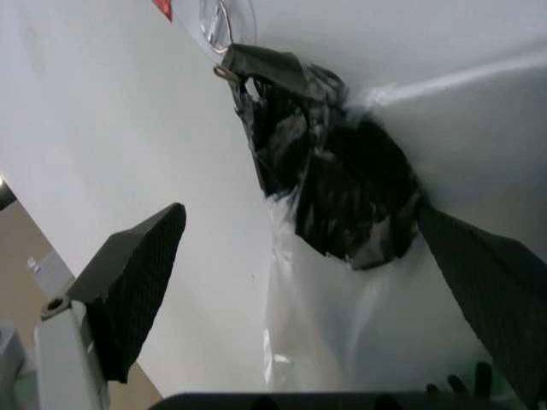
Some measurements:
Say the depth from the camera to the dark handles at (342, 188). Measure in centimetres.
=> 13.6 cm
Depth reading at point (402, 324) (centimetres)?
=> 15.1 cm
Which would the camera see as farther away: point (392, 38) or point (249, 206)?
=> point (249, 206)
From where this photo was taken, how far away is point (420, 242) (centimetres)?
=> 13.0 cm
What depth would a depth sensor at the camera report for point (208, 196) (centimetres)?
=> 25.0 cm
